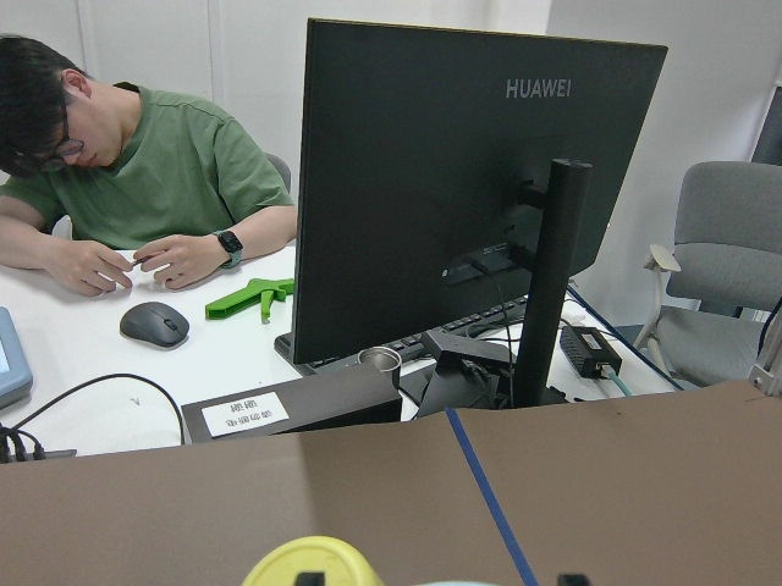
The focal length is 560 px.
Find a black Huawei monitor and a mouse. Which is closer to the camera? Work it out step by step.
Black Huawei monitor: at (463, 184), depth ≈ 57.3 cm
Mouse: at (154, 322), depth ≈ 81.3 cm
Comparison: 57.3 < 81.3
Closer to the camera: black Huawei monitor
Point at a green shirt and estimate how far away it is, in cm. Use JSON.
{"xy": [135, 159], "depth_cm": 114.6}
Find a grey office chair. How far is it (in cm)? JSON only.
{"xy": [727, 258], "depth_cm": 169.8}
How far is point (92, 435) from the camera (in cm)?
64.2
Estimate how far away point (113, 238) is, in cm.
117.6
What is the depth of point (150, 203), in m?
1.17
